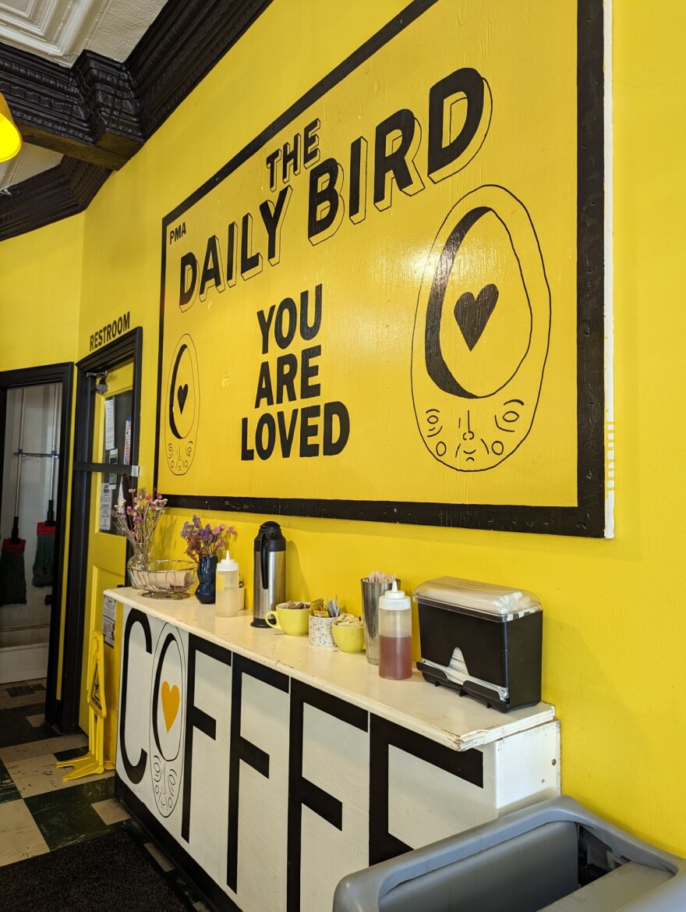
Depth estimate for the silver thermal carafe, please. Use metres. Digits only. Answer: 2.38
Looking at this photo, is the white squeeze bottle near column 394, row 634 or the glass bowl near column 164, row 578 farther from where the picture was taken? Answer: glass bowl
How distant is the white counter near column 349, row 675 from the silver thermal carafe near column 268, row 572 (metres)? Digits only. Answer: 0.58
Estimate the distance that separates point column 266, row 207 and the glass bowl near column 164, row 578. Use metres. Digits only. Answer: 1.28
Which is nearer to us in this shot, point column 652, row 23 or the white counter? Answer: point column 652, row 23
Of point column 266, row 207 and point column 126, row 93, which sits deeper in the scene? Answer: point column 126, row 93
distance camera point column 255, row 295
Use metres. Digits only. Answer: 2.68
